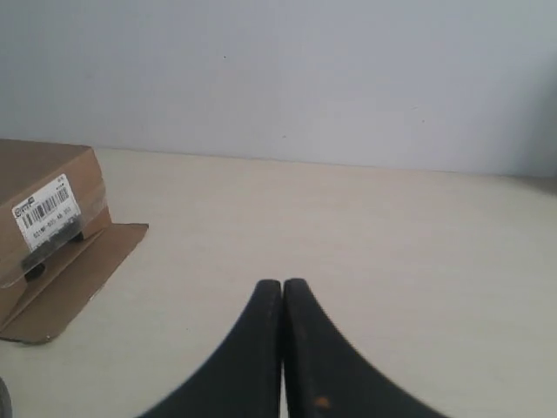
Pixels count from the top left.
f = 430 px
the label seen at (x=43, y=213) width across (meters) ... 0.043
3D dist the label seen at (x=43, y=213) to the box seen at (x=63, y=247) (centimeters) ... 5.9
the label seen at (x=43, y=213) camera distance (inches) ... 15.5
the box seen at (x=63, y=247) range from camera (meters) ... 0.440
